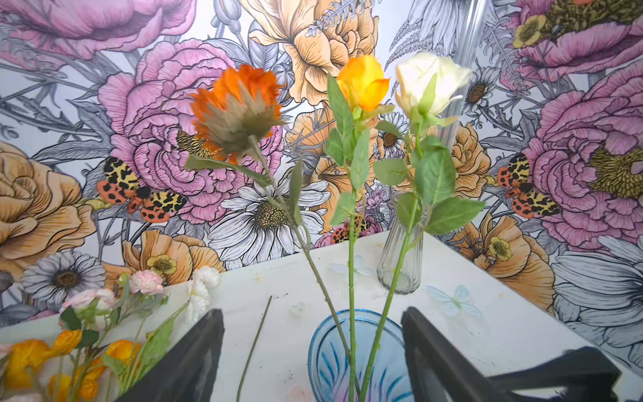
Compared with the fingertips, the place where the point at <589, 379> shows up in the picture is lower.
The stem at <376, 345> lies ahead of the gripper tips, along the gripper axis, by 6.9 cm.
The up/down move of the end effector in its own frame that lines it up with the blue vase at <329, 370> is 14.2 cm down.
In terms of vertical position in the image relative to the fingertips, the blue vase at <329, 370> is further down.
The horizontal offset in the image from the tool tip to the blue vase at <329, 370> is 1.6 cm to the right.
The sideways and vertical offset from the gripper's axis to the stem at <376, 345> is 6.1 cm to the right and 12.9 cm down.
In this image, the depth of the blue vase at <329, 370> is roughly 20.8 cm.
